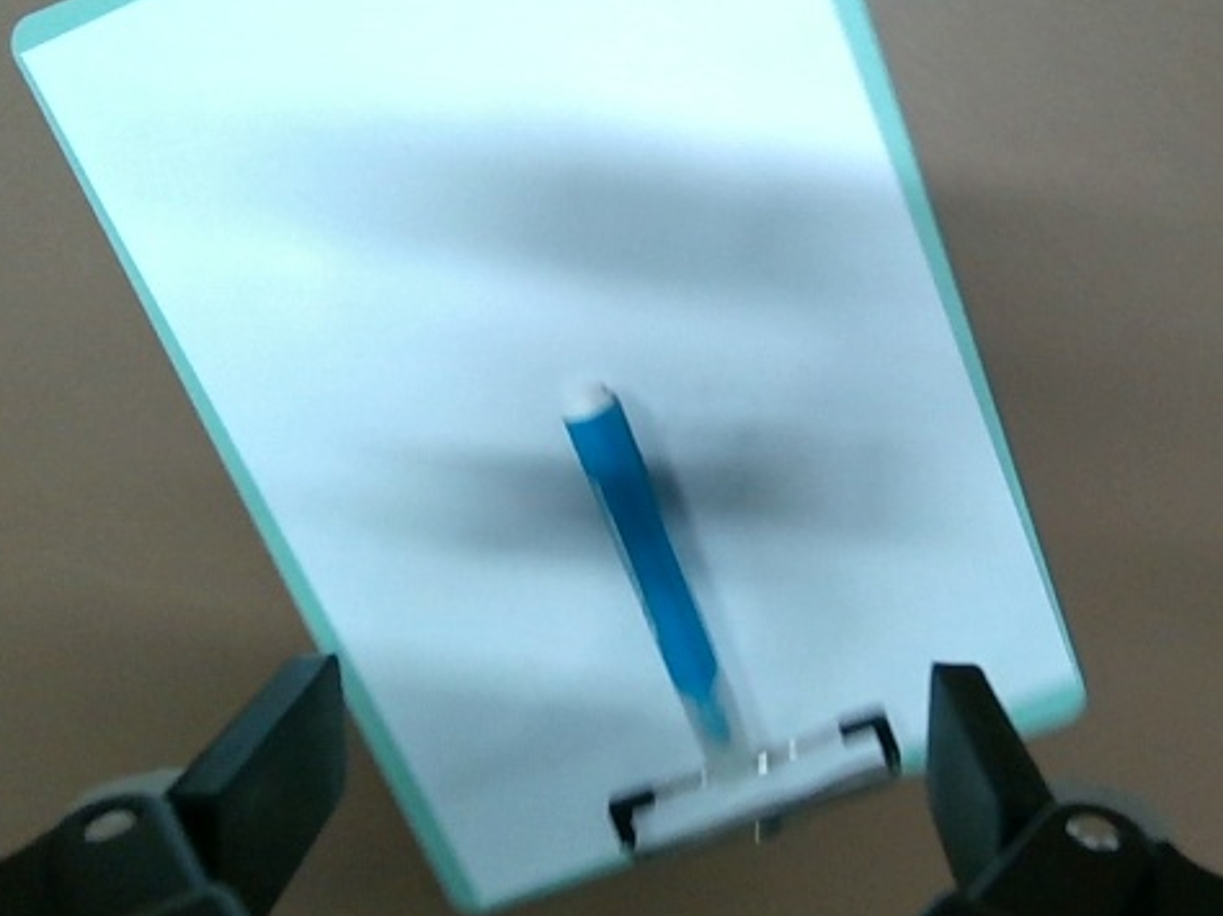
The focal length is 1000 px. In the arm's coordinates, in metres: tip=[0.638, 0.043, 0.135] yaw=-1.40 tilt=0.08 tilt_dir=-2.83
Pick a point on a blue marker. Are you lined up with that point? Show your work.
Blue marker: pixel (597, 424)
Spot straight below the gripper: (664, 435)
Gap right in the picture ≈ -0.019 m
Gap up in the picture ≈ 0.007 m
Picture right, in the arm's axes = (cos(yaw), sin(yaw)) = (cos(-1.40), sin(-1.40)) = (0.170, -0.985)
Picture up, in the arm's axes = (-sin(yaw), cos(yaw)) = (0.985, 0.170)
Move = gap right * picture right + gap up * picture up = -0.019 * (0.170, -0.985) + 0.007 * (0.985, 0.170) = (0.004, 0.020) m
Goal = tip + move = (0.638, 0.043) + (0.004, 0.020) = (0.642, 0.063) m
Length of the move = sqrt(0.004^2 + 0.020^2) = 0.02040 m
Lined up (within 0.02 m)? 0.02040 >= 0.02, so no
